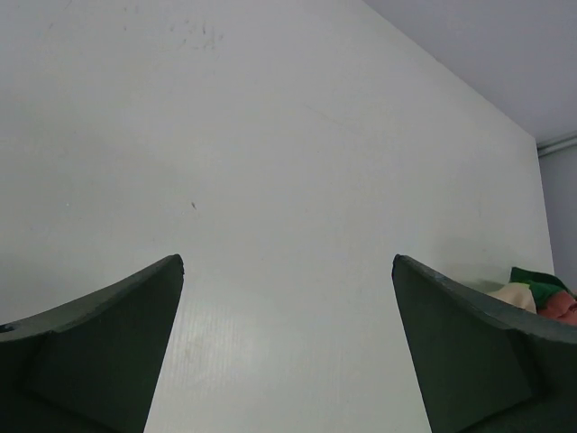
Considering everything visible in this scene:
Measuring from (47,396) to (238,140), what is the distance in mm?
337

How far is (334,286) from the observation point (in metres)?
0.41

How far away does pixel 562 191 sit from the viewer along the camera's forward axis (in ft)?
2.74

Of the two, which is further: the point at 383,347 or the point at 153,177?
the point at 383,347

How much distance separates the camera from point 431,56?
0.68m

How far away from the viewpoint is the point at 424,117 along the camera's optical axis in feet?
1.99

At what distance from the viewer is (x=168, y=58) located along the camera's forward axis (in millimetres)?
358

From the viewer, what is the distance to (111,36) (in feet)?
1.09

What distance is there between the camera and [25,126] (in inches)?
10.97

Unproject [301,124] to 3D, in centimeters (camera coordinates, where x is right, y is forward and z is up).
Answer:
(1.8, 43.9, 11.8)

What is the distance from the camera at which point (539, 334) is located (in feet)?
0.21

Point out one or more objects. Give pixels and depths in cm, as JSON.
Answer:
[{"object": "white table", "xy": [270, 135], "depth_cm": 40.9}]

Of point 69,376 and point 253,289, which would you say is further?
point 253,289

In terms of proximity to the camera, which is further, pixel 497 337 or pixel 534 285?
pixel 534 285

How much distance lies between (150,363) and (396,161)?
1.583 ft

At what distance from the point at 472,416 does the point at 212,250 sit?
282 millimetres

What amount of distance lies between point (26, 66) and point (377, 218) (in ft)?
1.32

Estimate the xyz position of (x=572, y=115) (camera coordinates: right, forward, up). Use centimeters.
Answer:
(64.6, 78.7, 23.4)
